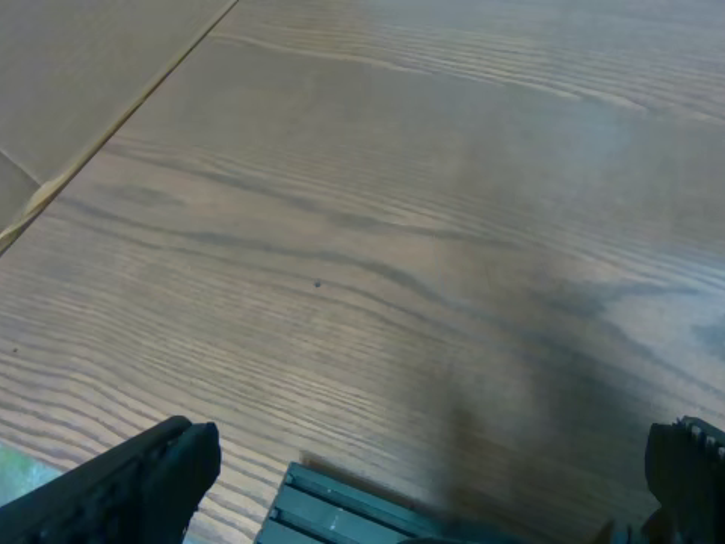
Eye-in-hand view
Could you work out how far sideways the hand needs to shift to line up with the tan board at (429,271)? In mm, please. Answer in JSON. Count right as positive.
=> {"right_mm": -5}
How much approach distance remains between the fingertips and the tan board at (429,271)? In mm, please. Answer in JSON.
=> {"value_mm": 281}
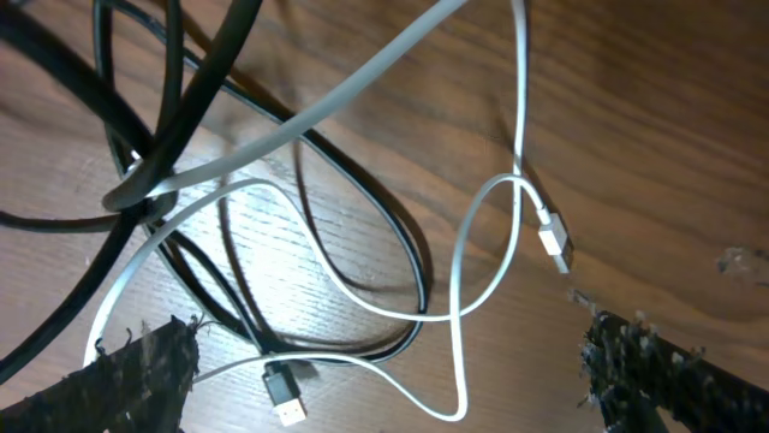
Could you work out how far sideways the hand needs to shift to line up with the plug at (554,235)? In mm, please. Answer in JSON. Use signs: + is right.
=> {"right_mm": 80}
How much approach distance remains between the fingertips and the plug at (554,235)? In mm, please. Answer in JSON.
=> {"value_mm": 88}
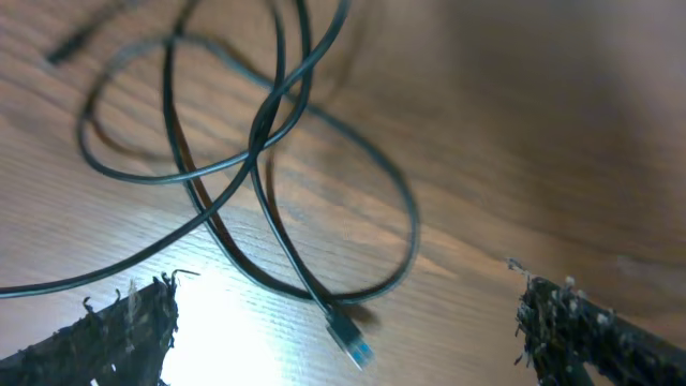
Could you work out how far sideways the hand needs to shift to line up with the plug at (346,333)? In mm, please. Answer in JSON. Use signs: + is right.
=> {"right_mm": 4}
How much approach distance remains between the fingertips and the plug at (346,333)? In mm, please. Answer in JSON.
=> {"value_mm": 87}
